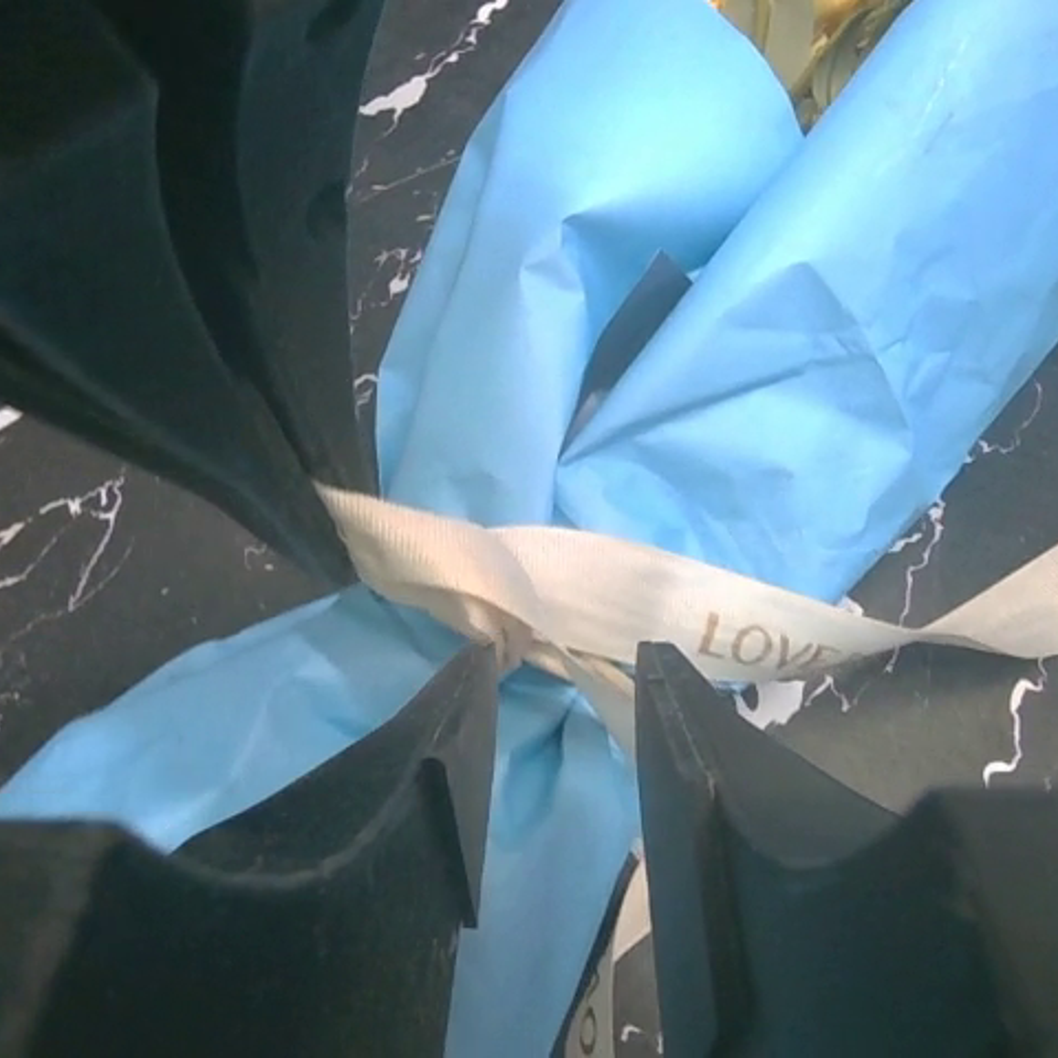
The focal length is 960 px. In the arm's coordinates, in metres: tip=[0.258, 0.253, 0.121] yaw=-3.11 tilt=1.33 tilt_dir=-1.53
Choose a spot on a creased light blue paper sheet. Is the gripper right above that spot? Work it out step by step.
Creased light blue paper sheet: at (902, 243)
Going straight down, the gripper lands at: (540, 725)
Error right in the picture ≈ 0.078 m
Error up in the picture ≈ 0.095 m
Picture right, in the arm's axes = (cos(yaw), sin(yaw)) = (cos(-3.11), sin(-3.11)) = (-1.000, -0.032)
Picture up, in the arm's axes = (-sin(yaw), cos(yaw)) = (0.032, -1.000)
Move = error right * picture right + error up * picture up = 0.078 * (-1.000, -0.032) + 0.095 * (0.032, -1.000) = (-0.075, -0.097) m
New position = tip + move = (0.258, 0.253) + (-0.075, -0.097) = (0.183, 0.156) m
Distance to move = sqrt((-0.075)^2 + (-0.097)^2) = 0.123 m
Lined up (within 0.02 m)? 0.123 >= 0.02, so no
